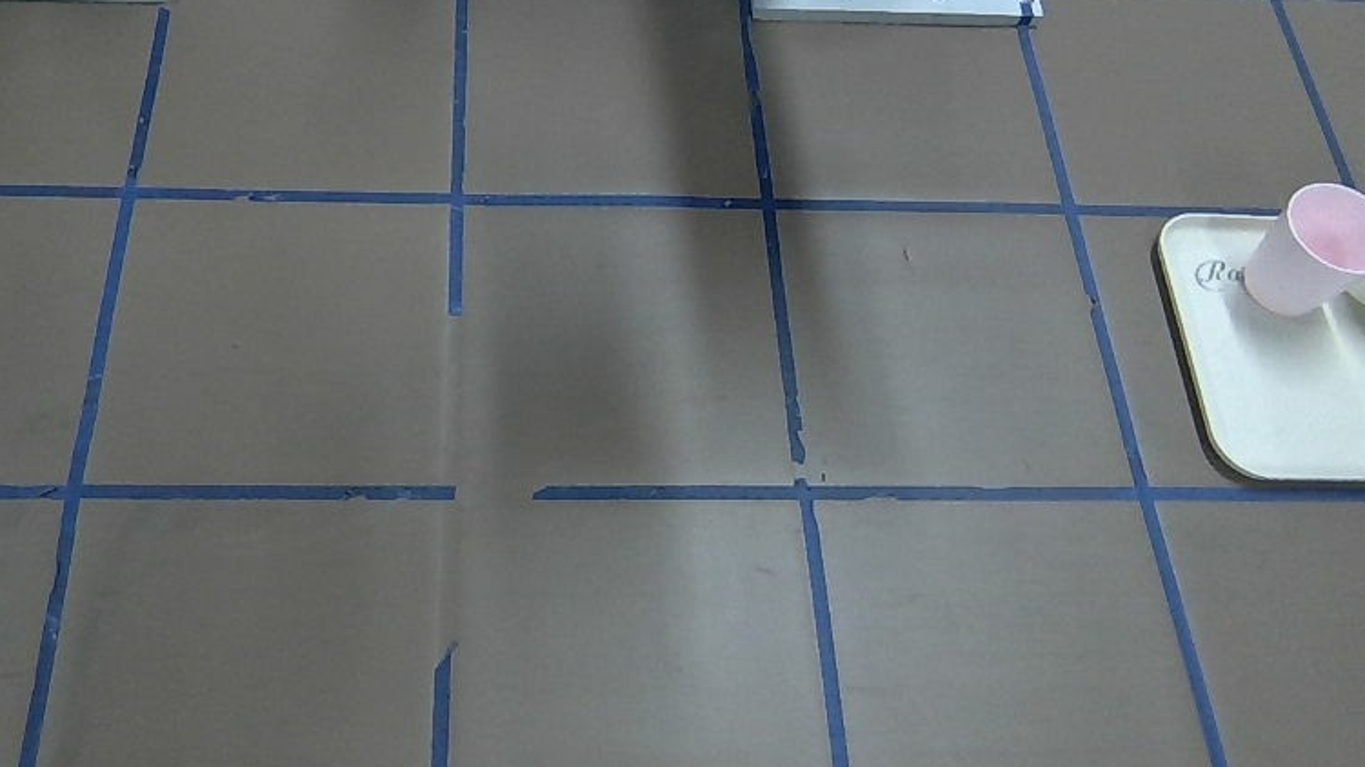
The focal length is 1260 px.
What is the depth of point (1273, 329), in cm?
94.4
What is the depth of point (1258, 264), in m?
0.928
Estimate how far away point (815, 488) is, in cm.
86.6
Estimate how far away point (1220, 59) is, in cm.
108.0
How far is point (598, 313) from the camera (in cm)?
92.7
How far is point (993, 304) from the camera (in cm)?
94.6
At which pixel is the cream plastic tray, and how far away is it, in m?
(1320, 395), 0.914 m
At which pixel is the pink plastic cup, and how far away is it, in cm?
(1325, 235), 93.6 cm
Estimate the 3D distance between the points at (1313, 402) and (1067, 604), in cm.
25.7
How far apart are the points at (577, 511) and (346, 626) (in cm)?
16.8
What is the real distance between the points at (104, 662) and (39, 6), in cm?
55.3
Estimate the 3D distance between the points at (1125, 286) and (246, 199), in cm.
67.1
